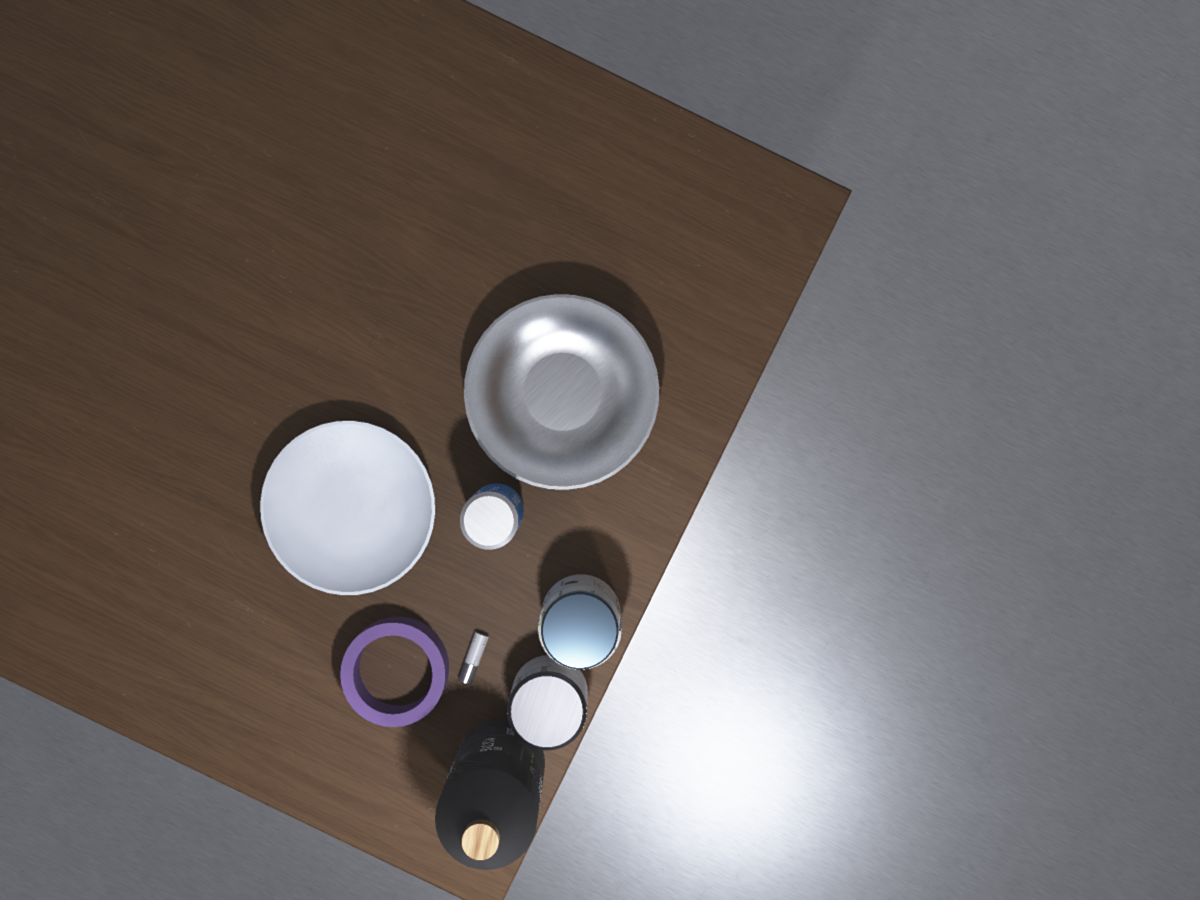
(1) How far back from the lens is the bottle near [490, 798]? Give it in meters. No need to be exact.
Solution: 1.6
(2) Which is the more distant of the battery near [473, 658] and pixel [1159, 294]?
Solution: pixel [1159, 294]
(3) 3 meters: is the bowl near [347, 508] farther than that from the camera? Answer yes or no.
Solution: No
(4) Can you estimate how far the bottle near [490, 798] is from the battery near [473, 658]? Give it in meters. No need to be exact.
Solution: 0.3
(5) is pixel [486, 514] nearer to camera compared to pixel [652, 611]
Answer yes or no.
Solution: Yes
